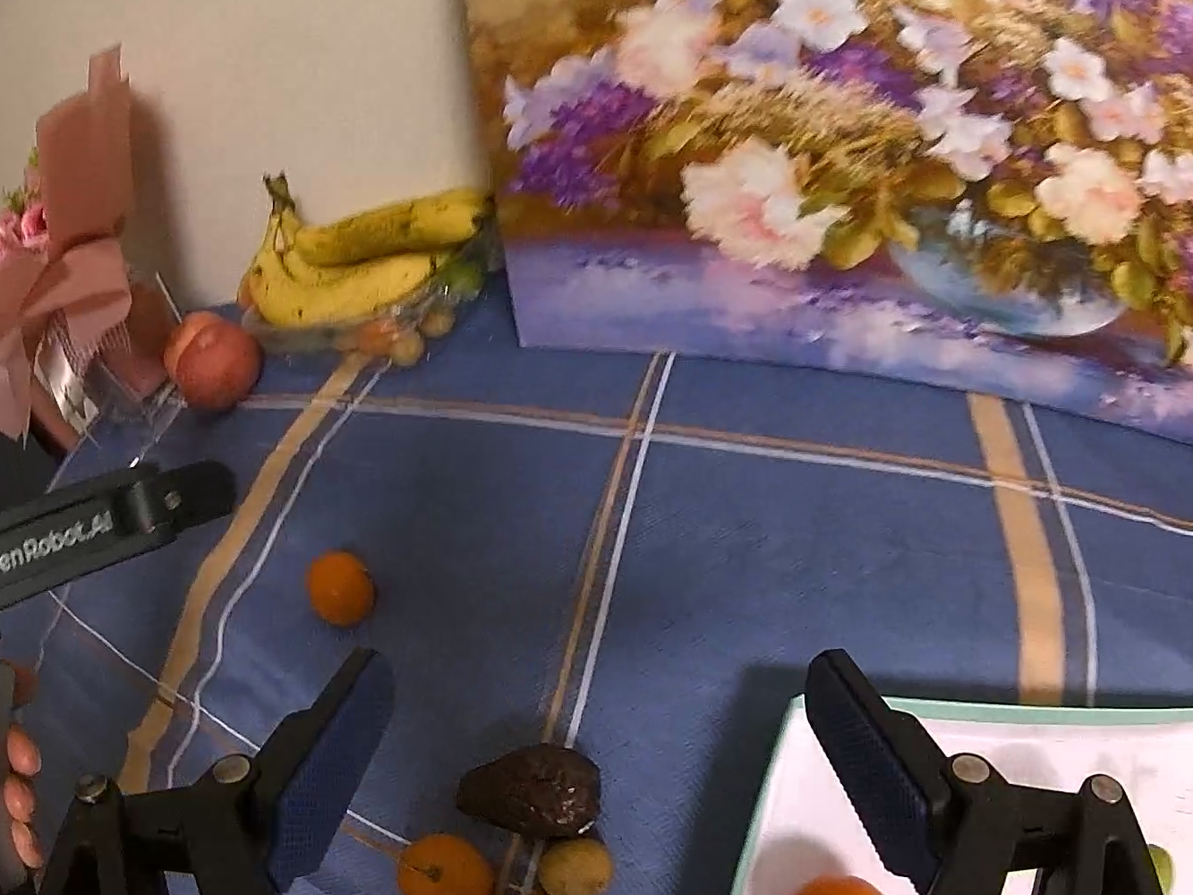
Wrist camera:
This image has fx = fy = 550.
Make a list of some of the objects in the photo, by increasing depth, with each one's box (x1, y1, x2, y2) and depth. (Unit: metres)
dark brown avocado: [456, 743, 601, 840]; 0.166 m
orange tangerine: [306, 550, 375, 626]; 0.228 m
yellow banana bunch: [294, 188, 489, 266]; 0.298 m
yellow banana bunch: [244, 176, 452, 327]; 0.335 m
clear plastic fruit container: [242, 221, 502, 366]; 0.343 m
red peach: [174, 313, 262, 411]; 0.345 m
small yellow-brown fruit: [388, 331, 425, 368]; 0.346 m
green fruit: [438, 259, 485, 301]; 0.351 m
small yellow-brown fruit: [419, 305, 456, 339]; 0.356 m
red peach: [163, 311, 223, 380]; 0.367 m

